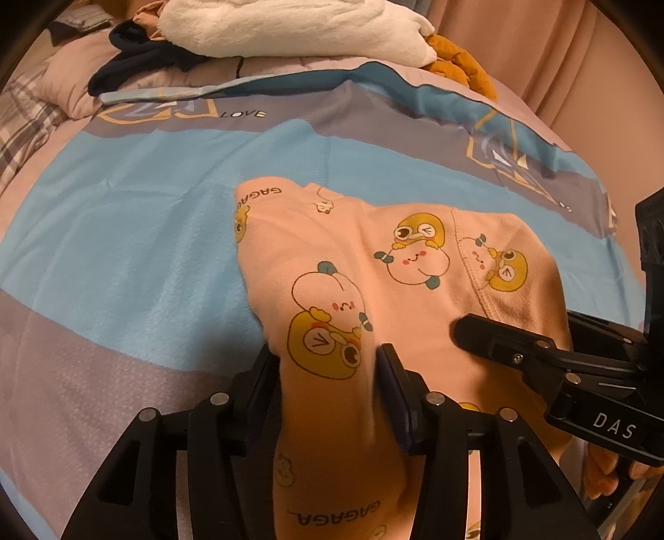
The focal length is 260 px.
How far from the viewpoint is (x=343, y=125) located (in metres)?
0.253

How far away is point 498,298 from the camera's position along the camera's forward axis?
0.372 feet

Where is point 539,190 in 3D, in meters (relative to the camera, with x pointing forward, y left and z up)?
(0.301, -0.349, 0.157)

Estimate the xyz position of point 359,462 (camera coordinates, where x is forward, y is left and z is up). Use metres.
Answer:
(0.077, -0.010, -0.065)

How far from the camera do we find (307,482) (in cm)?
7.2

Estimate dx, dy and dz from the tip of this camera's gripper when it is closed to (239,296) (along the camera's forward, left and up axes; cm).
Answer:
(0.5, 5.2, 2.8)

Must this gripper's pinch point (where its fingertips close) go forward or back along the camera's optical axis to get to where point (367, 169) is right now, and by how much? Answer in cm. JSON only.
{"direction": "forward", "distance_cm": 8.8}

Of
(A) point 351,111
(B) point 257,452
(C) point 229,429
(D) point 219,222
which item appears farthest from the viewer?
(A) point 351,111

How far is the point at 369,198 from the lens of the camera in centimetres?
19.7

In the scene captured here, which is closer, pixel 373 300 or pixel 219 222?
pixel 373 300

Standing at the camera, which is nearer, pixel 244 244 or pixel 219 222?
pixel 244 244

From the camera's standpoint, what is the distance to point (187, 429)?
2.33 inches

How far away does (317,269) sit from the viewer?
4.09 inches

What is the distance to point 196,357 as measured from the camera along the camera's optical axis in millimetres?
114

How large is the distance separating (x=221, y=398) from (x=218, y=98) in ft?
1.269

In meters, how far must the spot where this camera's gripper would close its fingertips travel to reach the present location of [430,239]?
0.082

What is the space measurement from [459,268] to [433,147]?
23.8 centimetres

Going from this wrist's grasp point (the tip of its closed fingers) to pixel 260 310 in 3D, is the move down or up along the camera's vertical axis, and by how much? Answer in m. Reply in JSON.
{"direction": "up", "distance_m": 0.024}

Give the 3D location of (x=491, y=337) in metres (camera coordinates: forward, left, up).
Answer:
(0.096, -0.070, -0.024)

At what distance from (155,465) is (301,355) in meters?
0.063

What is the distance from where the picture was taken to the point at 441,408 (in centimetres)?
6.9

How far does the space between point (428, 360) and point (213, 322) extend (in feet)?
0.366

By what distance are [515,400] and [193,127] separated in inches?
14.41

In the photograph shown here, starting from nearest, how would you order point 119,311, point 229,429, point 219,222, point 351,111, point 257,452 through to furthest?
point 229,429, point 257,452, point 119,311, point 219,222, point 351,111

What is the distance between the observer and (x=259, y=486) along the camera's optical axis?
8.4 centimetres

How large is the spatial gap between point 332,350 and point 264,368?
0.026m

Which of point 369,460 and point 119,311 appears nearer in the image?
point 369,460
